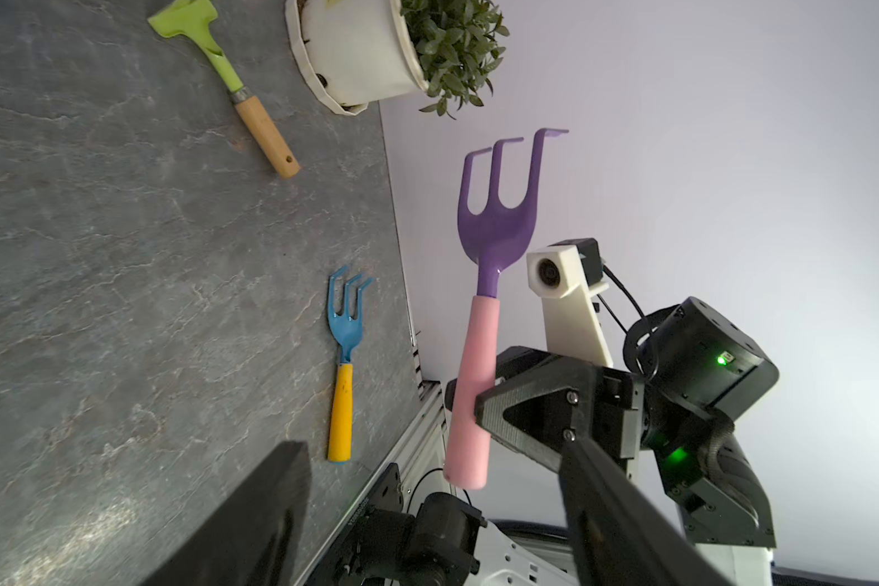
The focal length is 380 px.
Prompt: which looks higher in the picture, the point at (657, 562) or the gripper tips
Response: the gripper tips

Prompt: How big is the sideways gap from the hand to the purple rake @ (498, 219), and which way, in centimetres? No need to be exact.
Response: right: 4 cm

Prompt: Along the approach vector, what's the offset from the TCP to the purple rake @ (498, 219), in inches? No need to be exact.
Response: 5 in

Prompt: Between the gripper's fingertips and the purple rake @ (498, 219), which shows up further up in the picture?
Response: the purple rake @ (498, 219)

